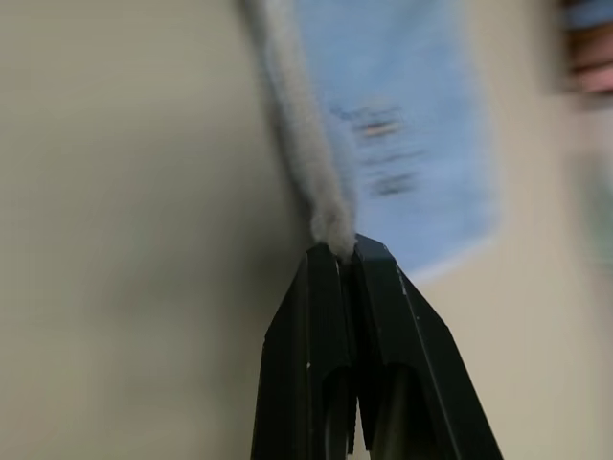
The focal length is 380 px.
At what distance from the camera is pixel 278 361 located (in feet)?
0.198

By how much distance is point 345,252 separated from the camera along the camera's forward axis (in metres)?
0.083

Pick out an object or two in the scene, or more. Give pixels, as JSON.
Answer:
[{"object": "cloth", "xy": [393, 124]}]

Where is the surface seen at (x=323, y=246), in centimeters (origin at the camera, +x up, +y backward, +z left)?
(-0.4, -8.2, -0.5)

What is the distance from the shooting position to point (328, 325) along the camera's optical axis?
6.3cm

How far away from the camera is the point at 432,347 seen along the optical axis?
0.061 m

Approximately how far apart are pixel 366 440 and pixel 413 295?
0.028 m

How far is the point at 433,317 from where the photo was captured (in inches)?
2.61

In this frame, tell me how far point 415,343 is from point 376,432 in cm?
1.8

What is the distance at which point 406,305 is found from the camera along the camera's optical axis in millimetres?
66

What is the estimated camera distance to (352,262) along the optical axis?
0.264 feet

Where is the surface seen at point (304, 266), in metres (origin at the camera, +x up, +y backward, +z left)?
(-0.007, -0.076, -0.001)

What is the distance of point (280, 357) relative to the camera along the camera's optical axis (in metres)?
0.061

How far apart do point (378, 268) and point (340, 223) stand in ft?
0.057
